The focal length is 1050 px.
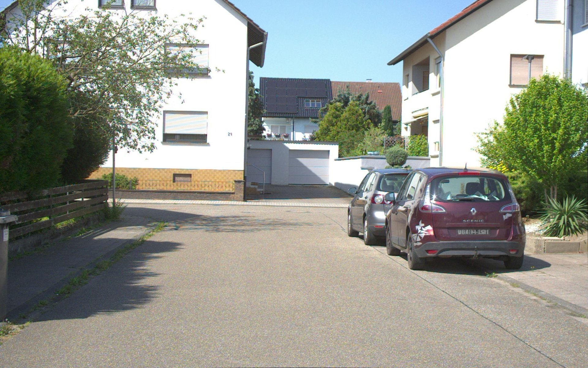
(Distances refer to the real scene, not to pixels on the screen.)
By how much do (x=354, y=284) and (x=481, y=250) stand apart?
112 inches

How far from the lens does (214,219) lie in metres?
28.9

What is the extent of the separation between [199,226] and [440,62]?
2450 cm

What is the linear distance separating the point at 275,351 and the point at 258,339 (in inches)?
22.9

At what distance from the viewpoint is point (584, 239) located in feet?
64.5

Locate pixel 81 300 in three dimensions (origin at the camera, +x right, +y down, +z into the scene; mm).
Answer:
(-2397, 1361, 11924)

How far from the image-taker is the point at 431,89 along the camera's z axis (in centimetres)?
5357

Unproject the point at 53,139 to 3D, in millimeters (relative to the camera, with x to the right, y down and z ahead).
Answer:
(-3989, -676, 17552)

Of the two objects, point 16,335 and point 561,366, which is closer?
point 561,366

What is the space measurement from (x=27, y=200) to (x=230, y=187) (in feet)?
86.6

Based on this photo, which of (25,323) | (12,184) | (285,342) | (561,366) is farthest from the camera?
(12,184)

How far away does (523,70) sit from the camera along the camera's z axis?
146 feet

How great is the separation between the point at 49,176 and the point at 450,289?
8.04m

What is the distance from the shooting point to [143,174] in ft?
145

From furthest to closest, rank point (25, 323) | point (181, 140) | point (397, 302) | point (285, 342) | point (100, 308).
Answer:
point (181, 140), point (397, 302), point (100, 308), point (25, 323), point (285, 342)

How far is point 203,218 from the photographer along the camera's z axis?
95.1 feet

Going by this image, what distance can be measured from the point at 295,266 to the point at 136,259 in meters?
2.80

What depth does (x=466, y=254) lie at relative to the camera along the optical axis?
51.8 feet

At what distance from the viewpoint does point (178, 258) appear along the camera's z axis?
17.2 m

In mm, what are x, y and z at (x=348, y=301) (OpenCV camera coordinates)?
(642, 1377, 11988)

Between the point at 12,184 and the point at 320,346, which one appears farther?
the point at 12,184

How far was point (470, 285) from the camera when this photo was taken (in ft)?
47.0

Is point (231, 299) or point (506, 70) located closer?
point (231, 299)
